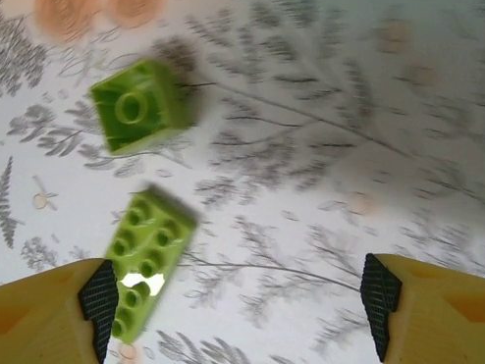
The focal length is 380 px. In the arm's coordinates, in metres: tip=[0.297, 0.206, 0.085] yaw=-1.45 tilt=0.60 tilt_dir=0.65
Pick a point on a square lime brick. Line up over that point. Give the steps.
Square lime brick: at (138, 104)
Going straight down, the gripper lands at: (293, 224)
Gap right in the picture ≈ -0.061 m
Gap up in the picture ≈ 0.052 m
Picture right, in the arm's axes = (cos(yaw), sin(yaw)) = (cos(-1.45), sin(-1.45)) = (0.121, -0.993)
Picture up, in the arm's axes = (-sin(yaw), cos(yaw)) = (0.993, 0.121)
Move = gap right × picture right + gap up × picture up = -0.061 × (0.121, -0.993) + 0.052 × (0.993, 0.121) = (0.044, 0.067) m
Target = tip + move = (0.297, 0.206) + (0.044, 0.067) = (0.341, 0.273) m
Length of the move = √(0.044² + 0.067²) = 0.080 m
Lined up before moving (within 0.02 m)? 0.080 ≥ 0.02, so no
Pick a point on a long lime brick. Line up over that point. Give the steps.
Long lime brick: at (145, 262)
Going straight down, the gripper lands at: (293, 224)
Gap right in the picture ≈ -0.065 m
Gap up in the picture ≈ -0.017 m
Picture right, in the arm's axes = (cos(yaw), sin(yaw)) = (cos(-1.45), sin(-1.45)) = (0.121, -0.993)
Picture up, in the arm's axes = (-sin(yaw), cos(yaw)) = (0.993, 0.121)
Move = gap right × picture right + gap up × picture up = -0.065 × (0.121, -0.993) + (-0.017) × (0.993, 0.121) = (-0.025, 0.062) m
Target = tip + move = (0.297, 0.206) + (-0.025, 0.062) = (0.272, 0.268) m
Length of the move = √((-0.025)² + 0.062²) = 0.067 m
Lined up before moving (within 0.02 m)? 0.067 ≥ 0.02, so no
